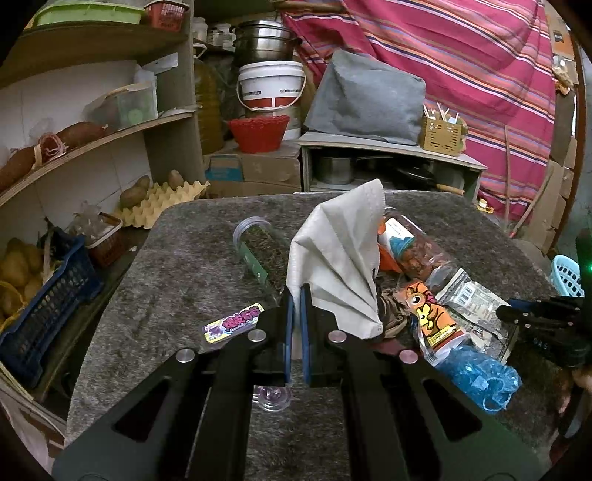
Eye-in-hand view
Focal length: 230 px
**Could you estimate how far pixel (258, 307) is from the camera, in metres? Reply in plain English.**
From the viewpoint of this photo, pixel (258, 307) is 0.236 metres away.

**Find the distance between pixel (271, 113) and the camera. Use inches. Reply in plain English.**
Pixel (271, 113) sits 34.0 inches from the camera.

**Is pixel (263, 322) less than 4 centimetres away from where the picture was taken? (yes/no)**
no

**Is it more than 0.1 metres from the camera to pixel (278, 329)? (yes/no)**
no

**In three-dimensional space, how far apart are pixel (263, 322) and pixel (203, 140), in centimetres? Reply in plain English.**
The vector from pixel (263, 322) to pixel (203, 140) has a length of 84.7 centimetres.

